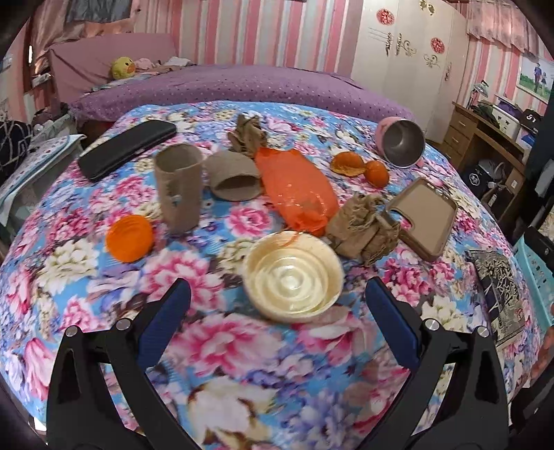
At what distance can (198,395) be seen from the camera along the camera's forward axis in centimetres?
7.8

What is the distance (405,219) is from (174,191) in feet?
0.700

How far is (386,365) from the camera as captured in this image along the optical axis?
0.091 metres

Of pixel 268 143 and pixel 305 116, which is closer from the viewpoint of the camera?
pixel 268 143

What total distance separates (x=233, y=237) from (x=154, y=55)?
2.669 m

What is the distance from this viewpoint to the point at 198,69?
1.418 metres

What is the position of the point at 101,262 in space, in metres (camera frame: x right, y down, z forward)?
(-0.133, 0.032, 0.120)

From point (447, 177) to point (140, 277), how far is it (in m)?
0.444

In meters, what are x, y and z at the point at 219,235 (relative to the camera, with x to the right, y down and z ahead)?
(-0.043, 0.011, 0.157)

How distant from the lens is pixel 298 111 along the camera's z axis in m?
0.363

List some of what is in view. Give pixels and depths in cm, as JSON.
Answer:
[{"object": "phone case", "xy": [422, 215], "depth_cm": 20.2}, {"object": "orange bag", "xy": [298, 187], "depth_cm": 18.6}, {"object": "floral counter", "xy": [242, 346], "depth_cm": 9.2}, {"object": "orange lid", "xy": [130, 237], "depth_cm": 13.3}, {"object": "cardboard tube", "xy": [235, 177], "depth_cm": 18.6}, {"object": "black case", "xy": [126, 149], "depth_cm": 21.8}]

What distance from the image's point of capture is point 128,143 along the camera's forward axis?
0.228 meters

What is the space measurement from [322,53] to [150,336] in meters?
3.044

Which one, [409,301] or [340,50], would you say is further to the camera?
[340,50]

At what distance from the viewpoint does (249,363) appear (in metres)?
0.091

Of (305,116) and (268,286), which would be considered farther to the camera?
(305,116)

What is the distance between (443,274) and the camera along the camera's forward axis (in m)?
0.145

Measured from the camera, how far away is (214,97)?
0.832 m
